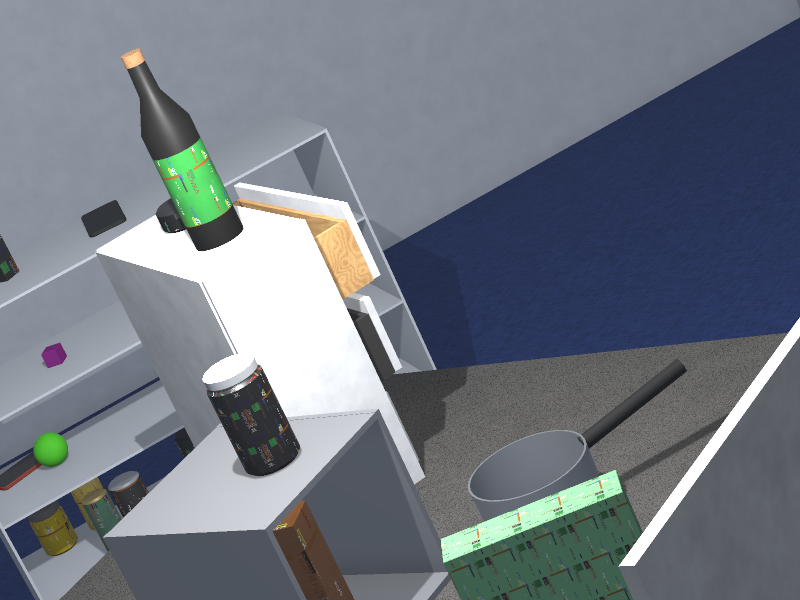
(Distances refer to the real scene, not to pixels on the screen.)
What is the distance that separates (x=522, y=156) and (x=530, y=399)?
3.211m

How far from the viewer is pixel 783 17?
665.9cm

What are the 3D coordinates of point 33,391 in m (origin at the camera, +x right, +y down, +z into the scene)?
(-0.685, 0.171, 4.003)

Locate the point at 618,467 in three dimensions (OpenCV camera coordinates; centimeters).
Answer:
(30.1, 23.1, 295.3)

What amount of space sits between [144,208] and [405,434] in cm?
112.4

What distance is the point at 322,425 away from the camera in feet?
9.218

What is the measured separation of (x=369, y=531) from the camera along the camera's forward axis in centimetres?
290.4

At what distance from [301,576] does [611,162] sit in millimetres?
3546

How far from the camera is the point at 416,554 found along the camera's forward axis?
2.879m

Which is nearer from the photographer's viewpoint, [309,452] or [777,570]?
[777,570]

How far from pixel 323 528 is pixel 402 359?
1.506 meters

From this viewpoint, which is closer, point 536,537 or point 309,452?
point 536,537

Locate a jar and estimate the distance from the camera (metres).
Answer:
(251, 414), 2.701 metres

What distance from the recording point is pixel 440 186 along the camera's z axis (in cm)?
634.4

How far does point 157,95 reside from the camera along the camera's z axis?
3.025 m

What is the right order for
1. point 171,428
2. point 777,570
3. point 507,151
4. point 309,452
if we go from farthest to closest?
point 507,151
point 171,428
point 309,452
point 777,570

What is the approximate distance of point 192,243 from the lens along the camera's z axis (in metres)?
3.151

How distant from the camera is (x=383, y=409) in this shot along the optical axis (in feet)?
10.267
